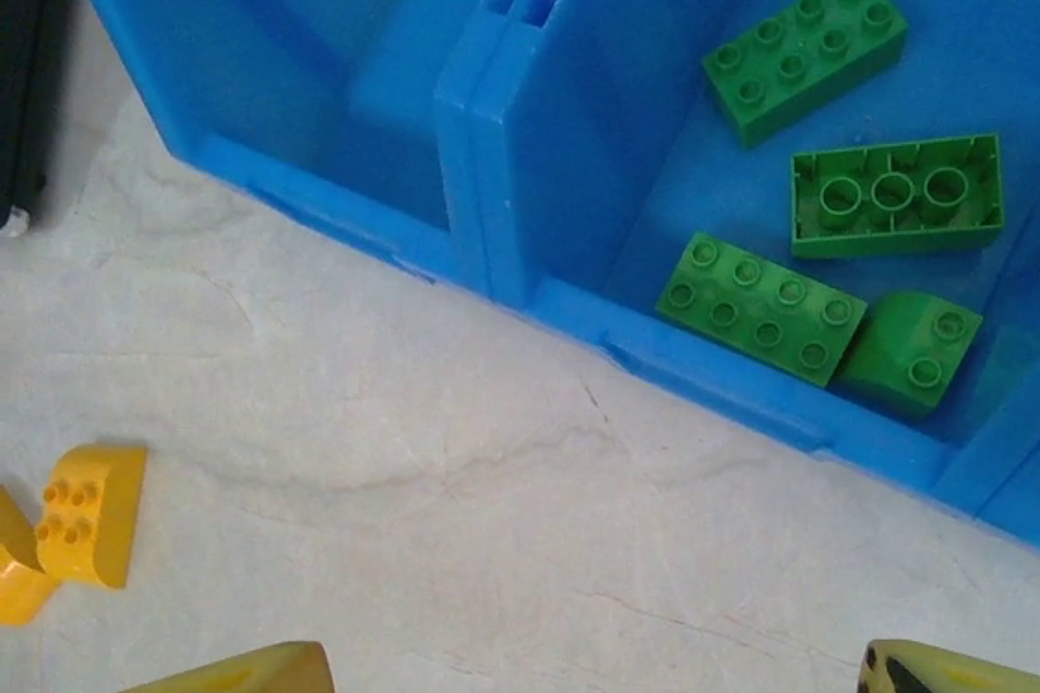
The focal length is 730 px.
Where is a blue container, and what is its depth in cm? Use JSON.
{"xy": [499, 126], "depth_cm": 17.7}
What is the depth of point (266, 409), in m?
0.316
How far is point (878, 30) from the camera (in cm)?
24.4
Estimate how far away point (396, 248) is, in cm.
24.7
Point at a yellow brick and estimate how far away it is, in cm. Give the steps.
Pixel: (93, 490)
Edge pixels: (77, 579), (98, 446)
Size in the image = √((98 - 77)² + (579 - 446)²) = 135 px
Physical size ≈ 5.8 cm
Distance = focal length · physical size / size in the image = 730 · 5.8 / 135 = 31.4 cm
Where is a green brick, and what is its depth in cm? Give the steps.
Pixel: (732, 296)
Edge pixels: (675, 272), (846, 346)
Size in the image = √((846 - 675)² + (346 - 272)²) = 186 px
Physical size ≈ 6.2 cm
Distance = focal length · physical size / size in the image = 730 · 6.2 / 186 = 24.3 cm
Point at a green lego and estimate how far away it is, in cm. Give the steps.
Pixel: (843, 34)
Edge pixels: (722, 106), (891, 4)
Size in the image = √((891 - 722)² + (106 - 4)²) = 197 px
Physical size ≈ 6.4 cm
Distance = focal length · physical size / size in the image = 730 · 6.4 / 197 = 23.7 cm
